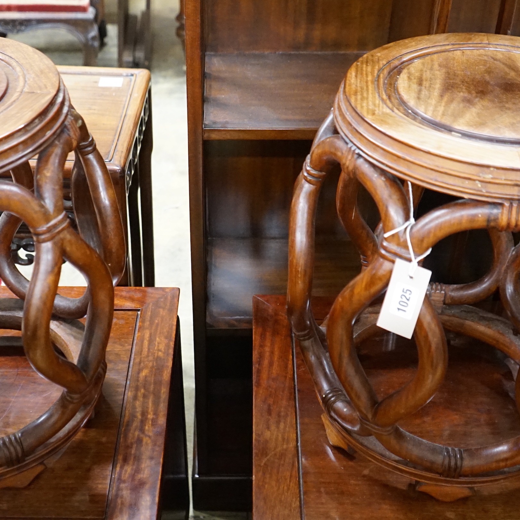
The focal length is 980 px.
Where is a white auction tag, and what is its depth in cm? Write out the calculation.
Position in the image: (404, 298)
Endpoints: (394, 333), (413, 265)
Size in pixels = √((413 − 394)² + (333 − 265)²) = 71 px
Physical size ≈ 7.4 cm
Distance from the camera = focal length × physical size ÷ size in pixels = 980 × 7.4 ÷ 71 = 102.1 cm
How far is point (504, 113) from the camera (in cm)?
107.5
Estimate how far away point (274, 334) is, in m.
1.456
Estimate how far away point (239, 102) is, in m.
1.497
